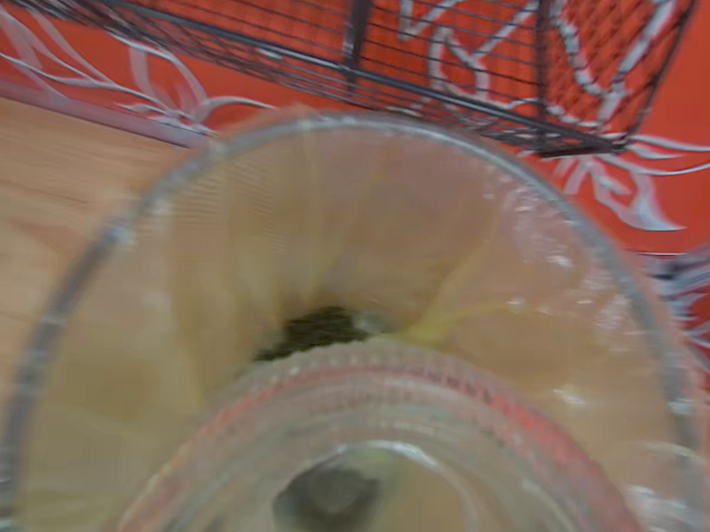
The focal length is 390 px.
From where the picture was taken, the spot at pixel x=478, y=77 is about 35.3 cm away.
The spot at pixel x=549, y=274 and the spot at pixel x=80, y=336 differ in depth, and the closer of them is the spot at pixel x=80, y=336.
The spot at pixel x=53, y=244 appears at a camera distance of 43.1 cm.
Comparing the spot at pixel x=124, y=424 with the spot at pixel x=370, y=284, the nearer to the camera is the spot at pixel x=124, y=424.
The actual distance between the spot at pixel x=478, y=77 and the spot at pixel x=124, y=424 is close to 35.6 cm.
